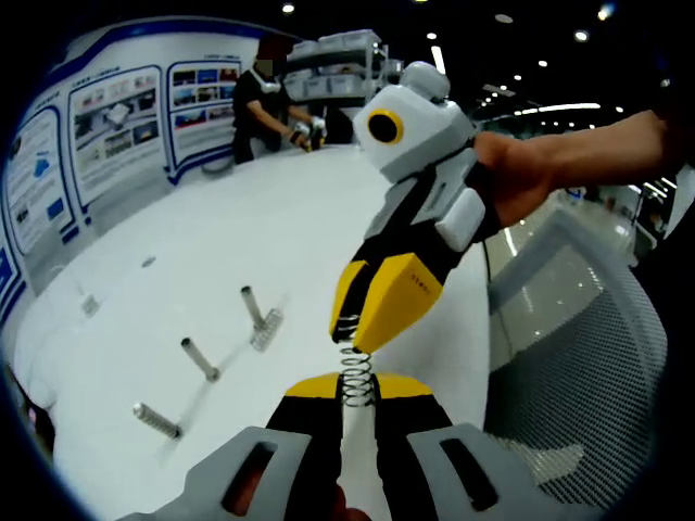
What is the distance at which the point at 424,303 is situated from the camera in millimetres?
102

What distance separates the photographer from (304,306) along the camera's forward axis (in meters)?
0.269

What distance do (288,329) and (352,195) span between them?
431 mm

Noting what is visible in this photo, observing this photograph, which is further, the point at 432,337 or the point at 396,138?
the point at 432,337

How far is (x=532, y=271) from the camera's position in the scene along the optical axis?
0.771 feet

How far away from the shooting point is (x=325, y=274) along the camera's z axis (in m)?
0.319

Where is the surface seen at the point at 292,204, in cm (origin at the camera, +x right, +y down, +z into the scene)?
(-14.3, -14.9, 53.6)

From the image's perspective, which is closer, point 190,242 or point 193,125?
point 190,242

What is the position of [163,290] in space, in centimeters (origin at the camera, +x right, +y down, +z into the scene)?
(-30.2, 4.0, 27.9)

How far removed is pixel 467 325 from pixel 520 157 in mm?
191

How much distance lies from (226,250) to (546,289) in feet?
1.630

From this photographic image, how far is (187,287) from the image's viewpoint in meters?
0.289

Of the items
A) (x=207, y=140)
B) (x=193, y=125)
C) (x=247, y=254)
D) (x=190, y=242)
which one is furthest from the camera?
(x=207, y=140)

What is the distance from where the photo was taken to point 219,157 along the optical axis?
78.18 inches

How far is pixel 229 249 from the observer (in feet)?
1.223

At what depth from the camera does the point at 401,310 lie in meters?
0.098

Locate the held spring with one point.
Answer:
(355,370)

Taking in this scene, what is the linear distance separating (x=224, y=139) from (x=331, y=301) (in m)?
2.552
